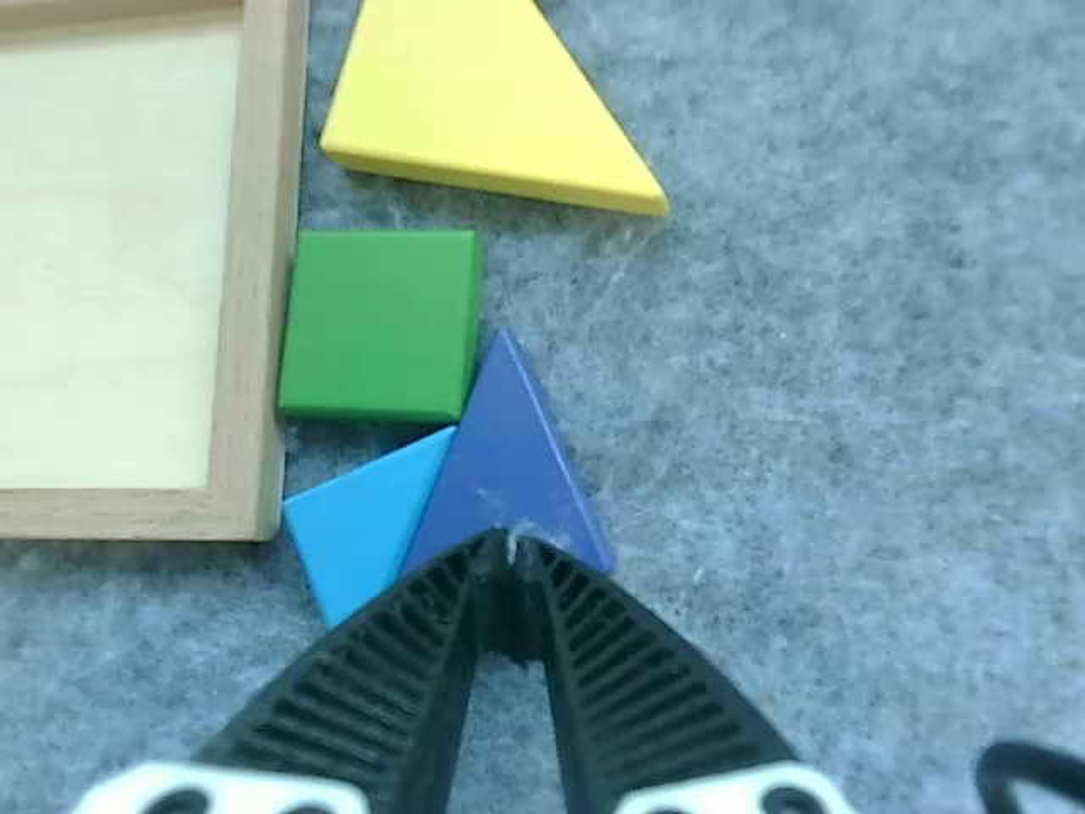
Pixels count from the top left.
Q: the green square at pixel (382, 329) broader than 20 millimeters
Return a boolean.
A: true
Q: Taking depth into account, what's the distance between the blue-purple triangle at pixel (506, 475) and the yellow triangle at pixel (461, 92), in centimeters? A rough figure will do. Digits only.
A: 7
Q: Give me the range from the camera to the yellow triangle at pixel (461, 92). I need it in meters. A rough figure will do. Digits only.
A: 0.14
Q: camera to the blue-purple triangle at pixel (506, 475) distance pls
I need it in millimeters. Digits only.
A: 129
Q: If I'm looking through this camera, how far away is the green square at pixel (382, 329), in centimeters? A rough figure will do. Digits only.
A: 14
